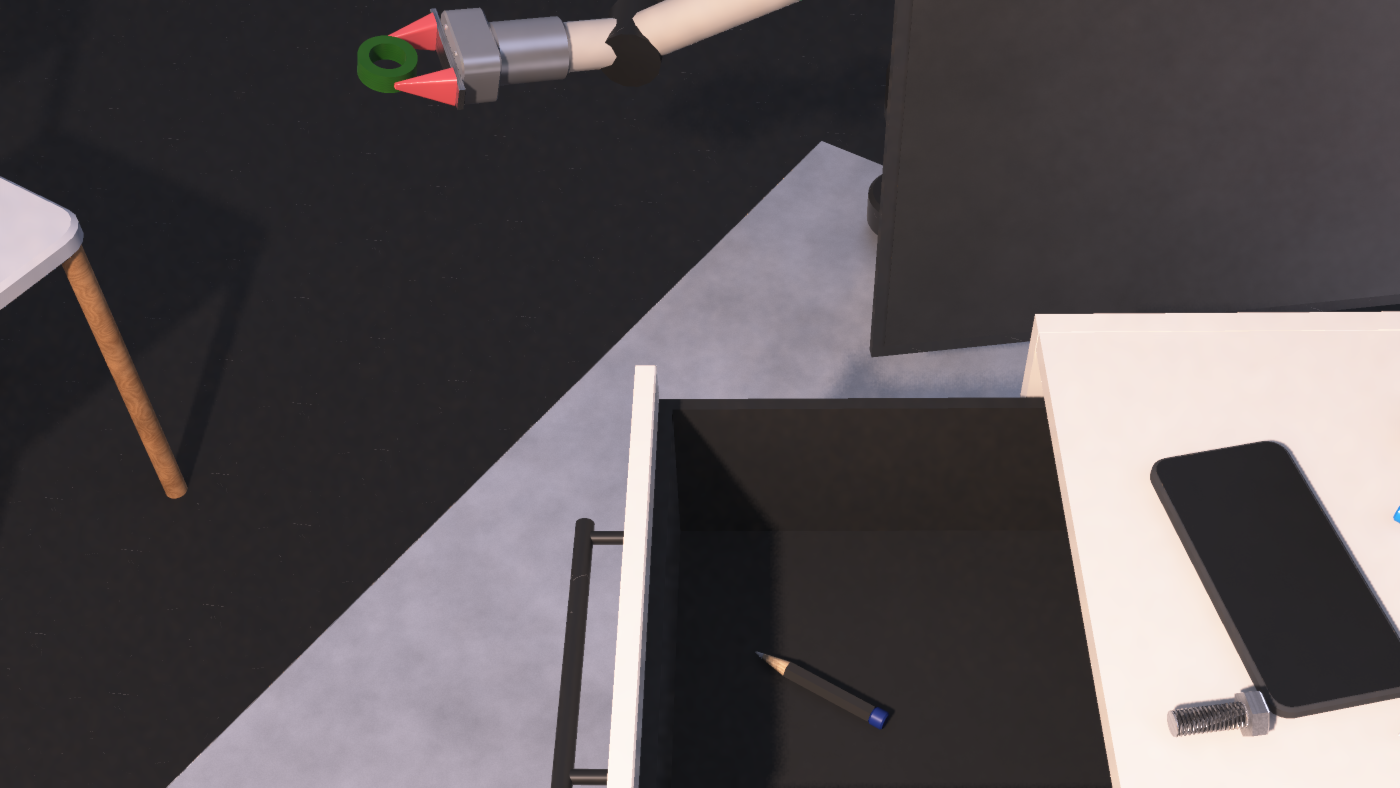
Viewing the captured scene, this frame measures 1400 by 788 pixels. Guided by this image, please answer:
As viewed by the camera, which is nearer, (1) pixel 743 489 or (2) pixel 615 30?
(1) pixel 743 489

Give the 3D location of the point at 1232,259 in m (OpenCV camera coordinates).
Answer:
(0.382, -0.096, 1.105)

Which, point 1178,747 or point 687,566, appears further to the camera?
point 687,566

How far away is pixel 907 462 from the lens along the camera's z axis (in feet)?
2.969

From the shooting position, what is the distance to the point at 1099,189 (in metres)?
1.042

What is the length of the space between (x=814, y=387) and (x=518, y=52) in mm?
400

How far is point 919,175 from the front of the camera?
101.5 cm

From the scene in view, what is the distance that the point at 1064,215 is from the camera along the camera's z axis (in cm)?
105.6

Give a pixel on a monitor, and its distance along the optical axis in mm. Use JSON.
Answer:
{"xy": [1134, 163], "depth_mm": 1028}

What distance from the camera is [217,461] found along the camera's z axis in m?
2.070

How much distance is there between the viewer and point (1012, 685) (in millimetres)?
877

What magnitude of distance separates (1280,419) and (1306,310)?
1.293 feet

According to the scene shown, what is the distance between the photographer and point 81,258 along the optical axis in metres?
1.725

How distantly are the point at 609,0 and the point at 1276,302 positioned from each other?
1859mm

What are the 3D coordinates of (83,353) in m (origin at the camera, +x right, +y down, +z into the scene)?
(-0.886, -0.058, 2.217)

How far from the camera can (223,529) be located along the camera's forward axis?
1.992 m

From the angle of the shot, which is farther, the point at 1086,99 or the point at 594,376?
the point at 594,376

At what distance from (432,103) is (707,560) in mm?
1811
